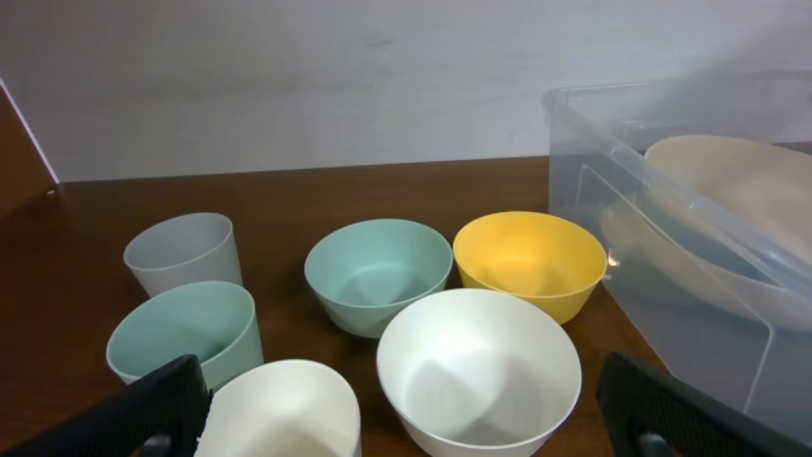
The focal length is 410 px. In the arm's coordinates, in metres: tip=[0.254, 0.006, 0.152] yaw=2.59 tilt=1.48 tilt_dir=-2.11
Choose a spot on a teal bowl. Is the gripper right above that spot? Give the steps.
Teal bowl: pixel (378, 264)
Going straight down, the gripper lands: below the picture
Gap right in the picture ≈ -0.037 m
Gap up in the picture ≈ 0.254 m
Picture right, in the arm's axes = (cos(yaw), sin(yaw)) = (cos(2.59), sin(2.59)) = (-0.852, 0.524)
Picture up, in the arm's axes = (-sin(yaw), cos(yaw)) = (-0.524, -0.852)
Move = gap right × picture right + gap up × picture up = -0.037 × (-0.852, 0.524) + 0.254 × (-0.524, -0.852) = (-0.102, -0.236) m
Goal = tip + move = (0.254, 0.006) + (-0.102, -0.236) = (0.152, -0.230) m
Distance to move = √((-0.102)² + (-0.236)²) = 0.257 m
Lined up (within 0.02 m)? 0.257 ≥ 0.02, so no
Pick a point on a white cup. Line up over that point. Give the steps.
White cup: pixel (161, 246)
Going straight down, the gripper lands: below the picture
Gap right in the picture ≈ -0.202 m
Gap up in the picture ≈ 0.206 m
Picture right, in the arm's axes = (cos(yaw), sin(yaw)) = (cos(2.59), sin(2.59)) = (-0.852, 0.524)
Picture up, in the arm's axes = (-sin(yaw), cos(yaw)) = (-0.524, -0.852)
Move = gap right × picture right + gap up × picture up = -0.202 × (-0.852, 0.524) + 0.206 × (-0.524, -0.852) = (0.064, -0.281) m
Goal = tip + move = (0.254, 0.006) + (0.064, -0.281) = (0.318, -0.275) m
Distance to move = √(0.064² + (-0.281)²) = 0.288 m
Lined up already (within 0.02 m)? 0.288 ≥ 0.02, so no
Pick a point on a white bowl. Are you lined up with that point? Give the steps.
White bowl: pixel (480, 366)
Going straight down, the gripper lands: below the picture
Gap right in the picture ≈ 0.042 m
Gap up in the picture ≈ 0.129 m
Picture right, in the arm's axes = (cos(yaw), sin(yaw)) = (cos(2.59), sin(2.59)) = (-0.852, 0.524)
Picture up, in the arm's axes = (-sin(yaw), cos(yaw)) = (-0.524, -0.852)
Move = gap right × picture right + gap up × picture up = 0.042 × (-0.852, 0.524) + 0.129 × (-0.524, -0.852) = (-0.103, -0.088) m
Goal = tip + move = (0.254, 0.006) + (-0.103, -0.088) = (0.151, -0.082) m
Distance to move = √((-0.103)² + (-0.088)²) = 0.135 m
Lined up (within 0.02 m)? 0.135 ≥ 0.02, so no
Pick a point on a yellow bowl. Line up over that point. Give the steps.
Yellow bowl: pixel (528, 255)
Going straight down, the gripper lands: below the picture
Gap right in the picture ≈ 0.105 m
Gap up in the picture ≈ 0.256 m
Picture right, in the arm's axes = (cos(yaw), sin(yaw)) = (cos(2.59), sin(2.59)) = (-0.852, 0.524)
Picture up, in the arm's axes = (-sin(yaw), cos(yaw)) = (-0.524, -0.852)
Move = gap right × picture right + gap up × picture up = 0.105 × (-0.852, 0.524) + 0.256 × (-0.524, -0.852) = (-0.224, -0.163) m
Goal = tip + move = (0.254, 0.006) + (-0.224, -0.163) = (0.030, -0.157) m
Distance to move = √((-0.224)² + (-0.163)²) = 0.277 m
Lined up already (within 0.02 m)? 0.277 ≥ 0.02, so no
